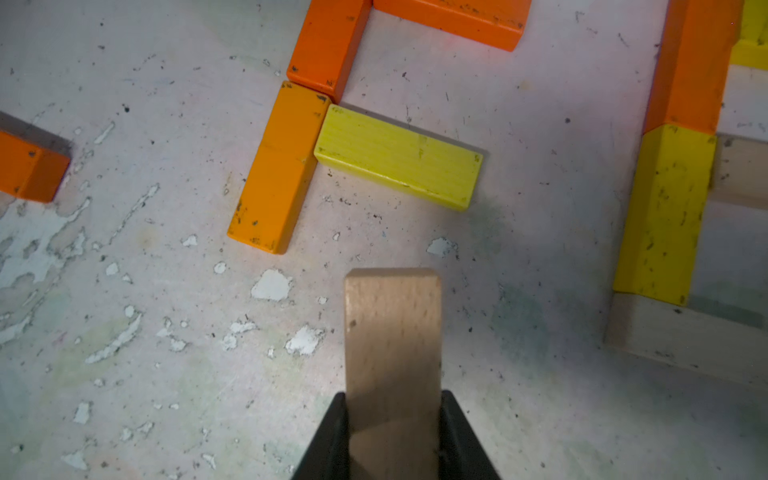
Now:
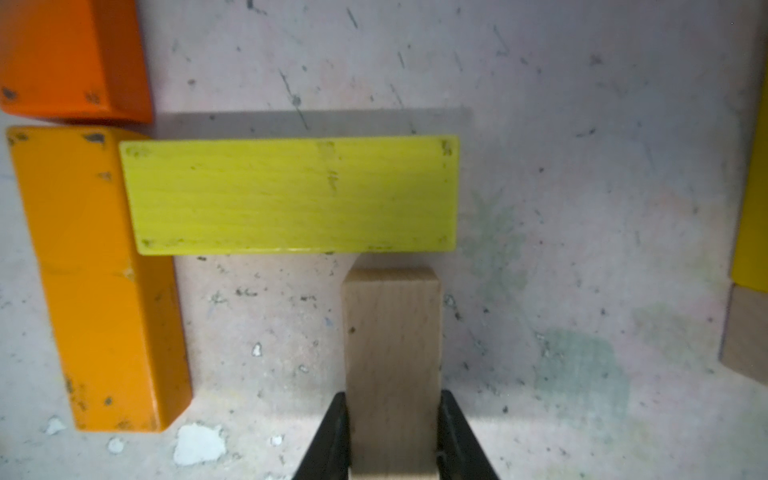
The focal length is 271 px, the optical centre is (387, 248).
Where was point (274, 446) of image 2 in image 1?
[319, 304]
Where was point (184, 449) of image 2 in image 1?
[261, 285]
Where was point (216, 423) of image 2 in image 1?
[290, 274]
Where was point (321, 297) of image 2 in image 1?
[385, 218]
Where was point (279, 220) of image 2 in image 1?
[388, 162]
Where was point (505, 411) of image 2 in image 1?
[470, 330]
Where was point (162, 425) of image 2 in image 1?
[275, 249]
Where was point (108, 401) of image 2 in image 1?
[255, 223]
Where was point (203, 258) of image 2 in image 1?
[330, 175]
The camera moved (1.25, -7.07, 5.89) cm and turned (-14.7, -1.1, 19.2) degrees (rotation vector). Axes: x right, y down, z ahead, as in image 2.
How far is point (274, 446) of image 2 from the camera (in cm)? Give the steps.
Same point in image 1: (319, 304)
Lens distortion: small, but non-square pixels can throw off triangulation
Depth ≈ 10.5 cm
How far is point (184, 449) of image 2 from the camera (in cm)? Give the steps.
Same point in image 1: (261, 285)
Lens distortion: small, but non-square pixels can throw off triangulation
Depth ≈ 10.6 cm
